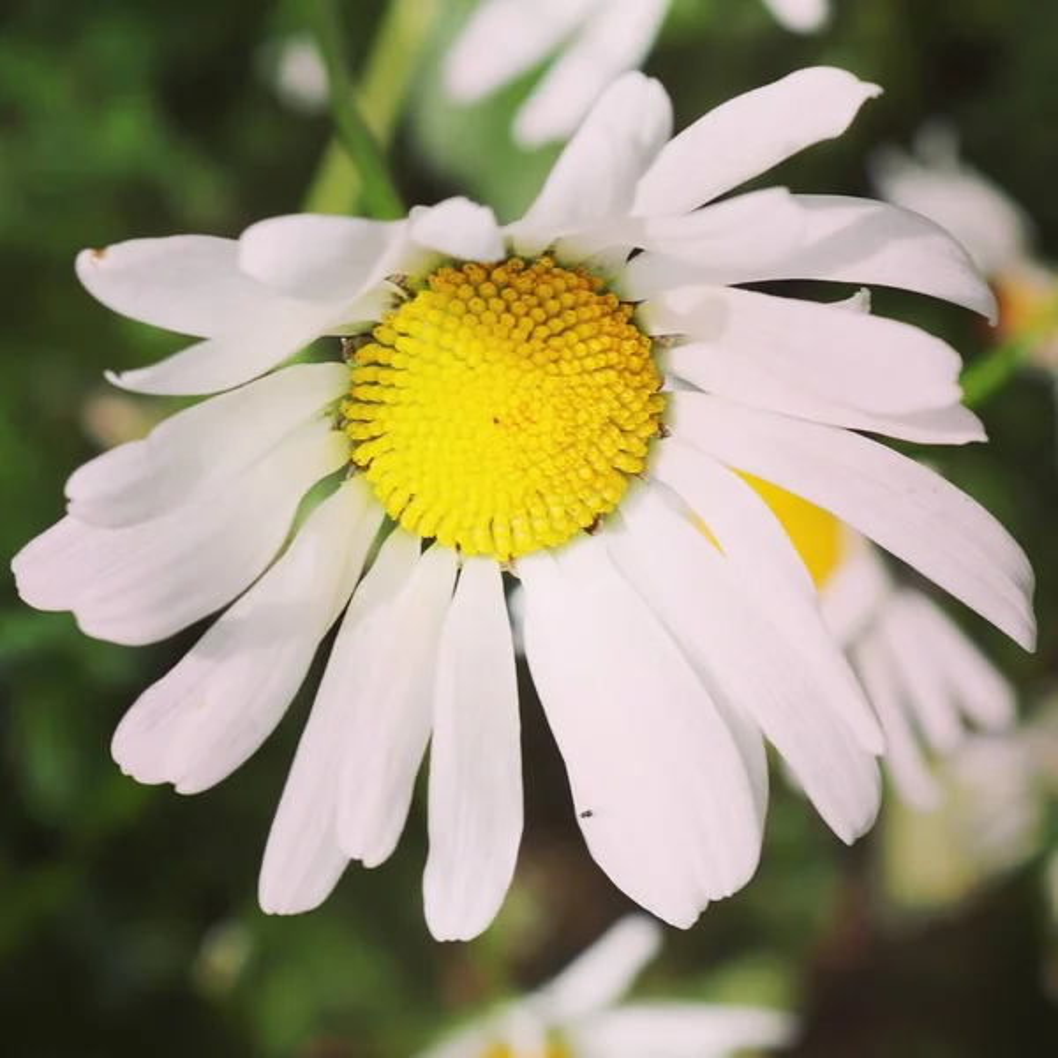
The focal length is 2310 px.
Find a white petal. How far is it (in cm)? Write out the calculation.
Pixel: (328, 741)
Opposite edges: (283, 914), (381, 512)
Size in pixels = sqrt((381 - 283)^2 + (914 - 512)^2) = 414 px
Physical size ≈ 1.8 cm
Depth = focal length * physical size / size in pixels = 2310 * 1.8 / 414 = 10.0 cm
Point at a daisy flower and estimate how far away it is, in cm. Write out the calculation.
Pixel: (529, 492)
Opposite edges: (92, 633), (988, 309)
Size in pixels = sqrt((988 - 92)^2 + (633 - 309)^2) = 953 px
Physical size ≈ 4.2 cm
Depth = focal length * physical size / size in pixels = 2310 * 4.2 / 953 = 10.2 cm
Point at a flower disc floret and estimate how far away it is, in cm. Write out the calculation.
Pixel: (505, 406)
Opposite edges: (364, 469), (649, 342)
Size in pixels = sqrt((649 - 364)^2 + (469 - 342)^2) = 312 px
Physical size ≈ 1.4 cm
Depth = focal length * physical size / size in pixels = 2310 * 1.4 / 312 = 10.4 cm
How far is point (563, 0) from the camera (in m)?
0.131
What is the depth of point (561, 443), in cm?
10.3
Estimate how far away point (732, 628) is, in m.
0.105
